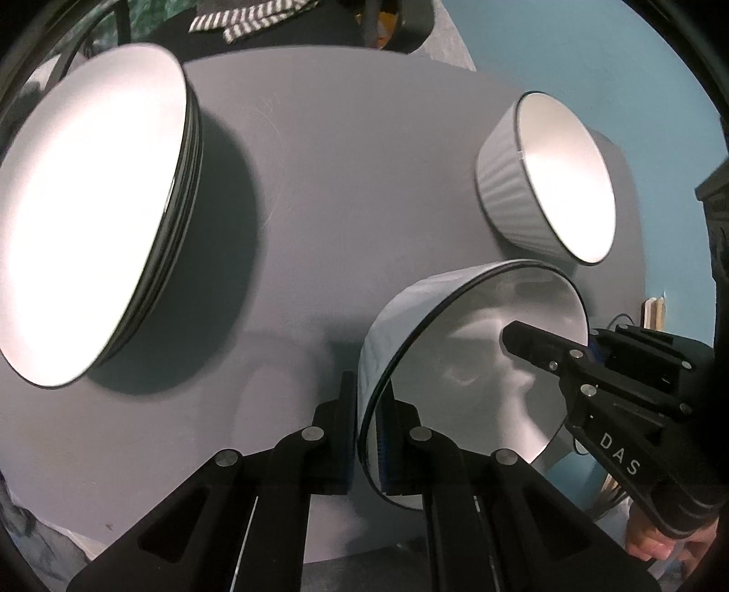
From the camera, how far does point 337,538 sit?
0.492ft

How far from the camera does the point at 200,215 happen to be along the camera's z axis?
0.375ft

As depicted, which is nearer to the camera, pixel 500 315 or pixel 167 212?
pixel 167 212

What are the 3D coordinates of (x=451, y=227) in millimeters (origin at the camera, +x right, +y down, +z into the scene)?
(50, -45, 150)

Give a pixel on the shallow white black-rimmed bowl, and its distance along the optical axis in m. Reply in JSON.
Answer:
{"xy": [479, 364], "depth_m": 0.138}

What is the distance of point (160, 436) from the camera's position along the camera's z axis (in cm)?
11.7

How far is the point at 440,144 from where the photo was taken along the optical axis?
5.66 inches

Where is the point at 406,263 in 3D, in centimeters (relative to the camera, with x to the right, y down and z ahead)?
(2.2, -2.3, 14.5)

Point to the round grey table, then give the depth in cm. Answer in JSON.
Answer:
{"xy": [318, 191], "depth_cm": 12.9}

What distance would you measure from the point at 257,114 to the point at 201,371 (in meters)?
0.139

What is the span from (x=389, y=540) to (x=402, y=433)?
0.166m

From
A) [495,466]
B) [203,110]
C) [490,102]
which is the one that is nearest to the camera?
[495,466]

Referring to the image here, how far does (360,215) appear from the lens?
136mm

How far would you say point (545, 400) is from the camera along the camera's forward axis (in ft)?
0.383

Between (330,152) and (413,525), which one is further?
(413,525)

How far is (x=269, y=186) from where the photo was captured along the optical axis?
0.402 ft

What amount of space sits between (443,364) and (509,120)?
129 mm

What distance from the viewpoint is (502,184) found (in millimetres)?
115

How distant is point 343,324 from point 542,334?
9.7cm
